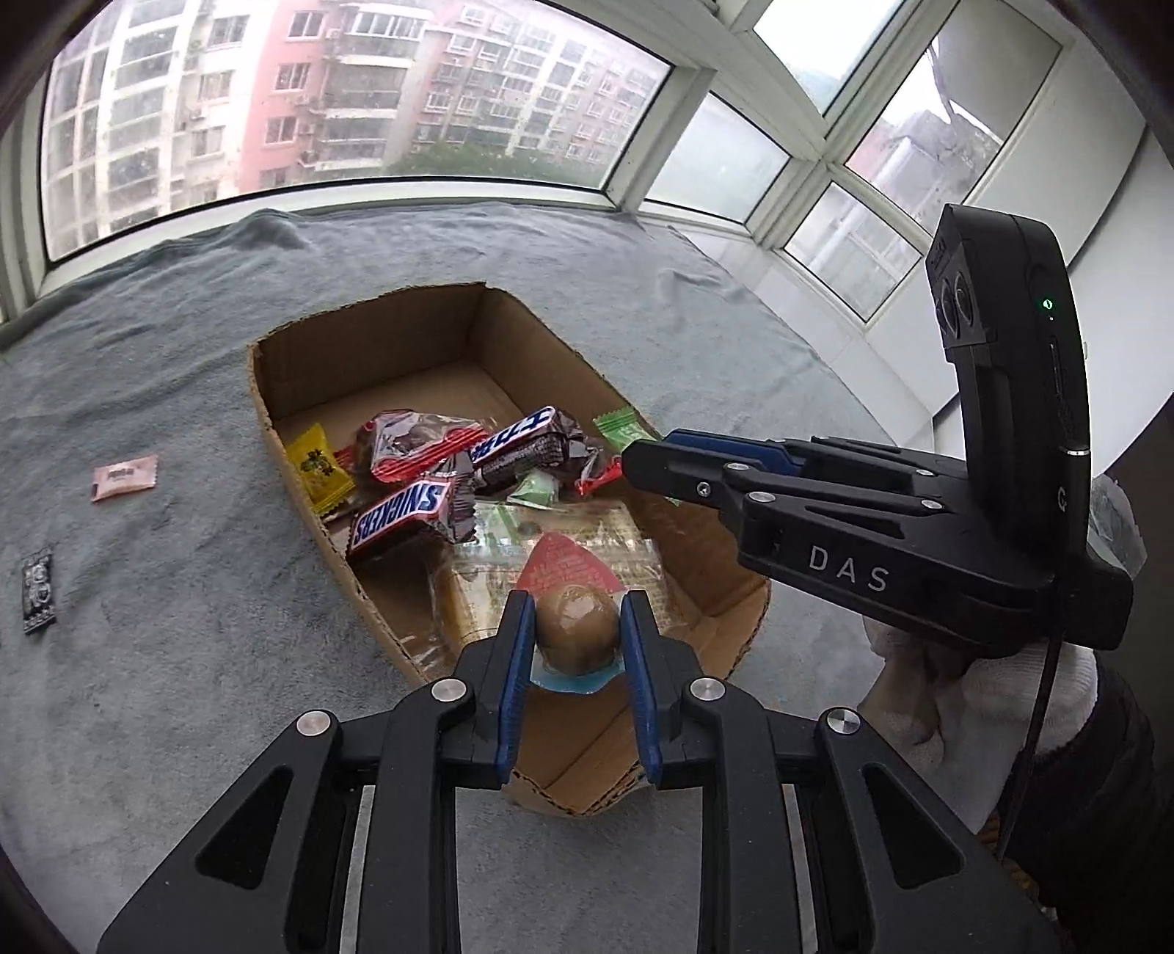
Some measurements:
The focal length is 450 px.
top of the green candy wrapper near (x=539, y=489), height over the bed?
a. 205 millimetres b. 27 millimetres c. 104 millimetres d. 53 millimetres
d.
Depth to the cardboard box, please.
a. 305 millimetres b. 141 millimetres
a.
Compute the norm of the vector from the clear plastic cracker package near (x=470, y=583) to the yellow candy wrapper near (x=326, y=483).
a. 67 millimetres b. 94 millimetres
b.
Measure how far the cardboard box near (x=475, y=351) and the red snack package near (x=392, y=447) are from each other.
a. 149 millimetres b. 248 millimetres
a.
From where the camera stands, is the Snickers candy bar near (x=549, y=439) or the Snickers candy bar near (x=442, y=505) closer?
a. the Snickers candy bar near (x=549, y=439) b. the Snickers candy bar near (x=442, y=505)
b.
